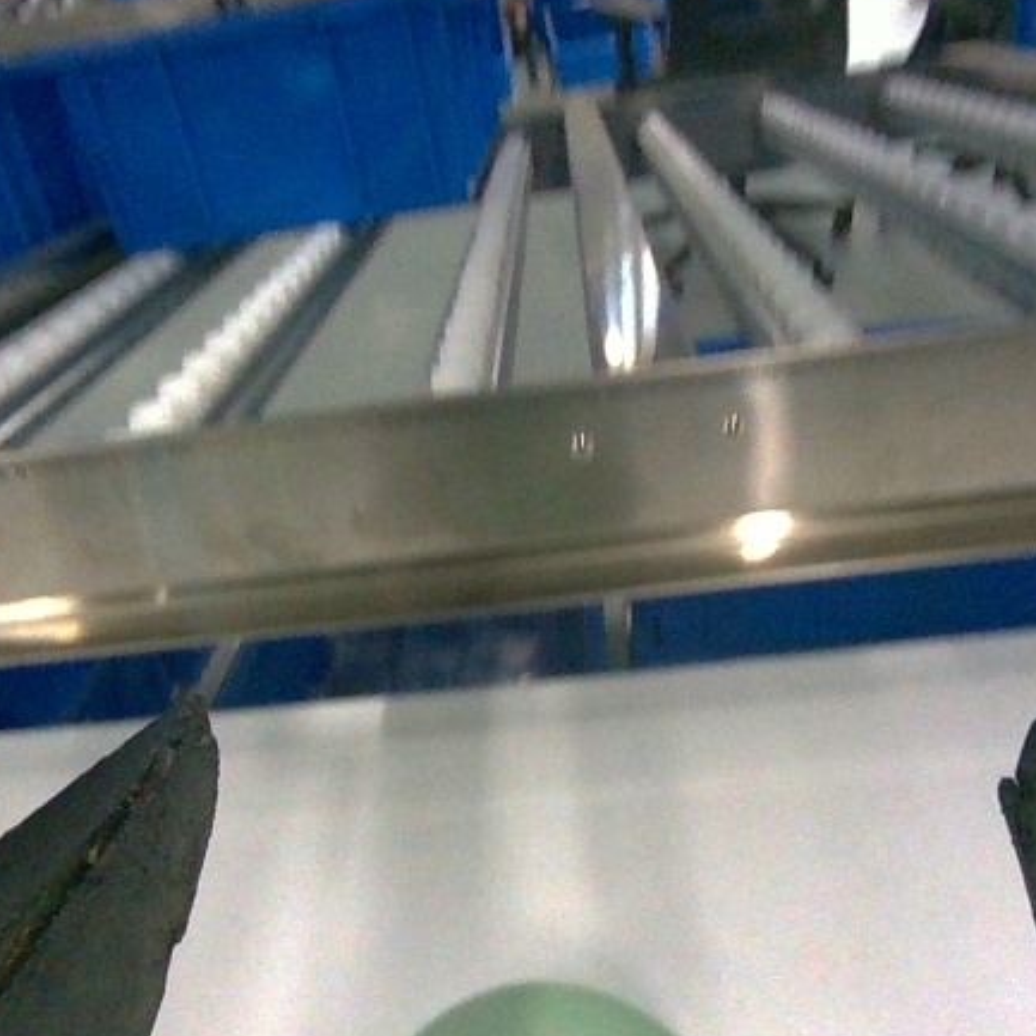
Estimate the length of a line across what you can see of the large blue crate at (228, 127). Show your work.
Real span ≈ 39.6 cm
Opposite edges: (79, 152), (504, 83)
Span in the image = √((504 − 79)² + (152 − 83)²) = 431 px
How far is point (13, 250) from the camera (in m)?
0.843
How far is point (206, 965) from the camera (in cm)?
38.8
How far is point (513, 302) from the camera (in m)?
0.634
